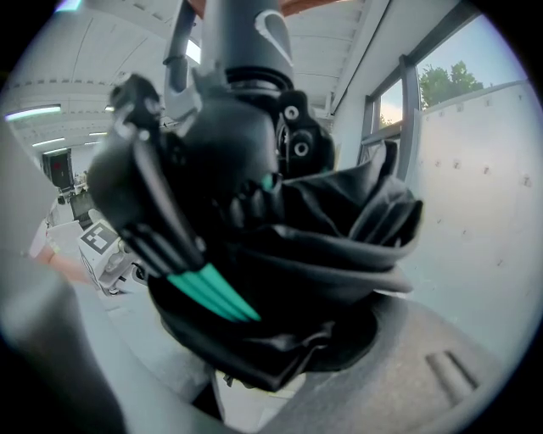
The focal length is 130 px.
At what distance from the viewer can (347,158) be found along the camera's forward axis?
1526 millimetres

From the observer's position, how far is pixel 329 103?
1785 millimetres

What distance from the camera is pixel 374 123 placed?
1138mm

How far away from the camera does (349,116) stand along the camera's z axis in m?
1.371

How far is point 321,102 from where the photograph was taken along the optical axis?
184.5 cm
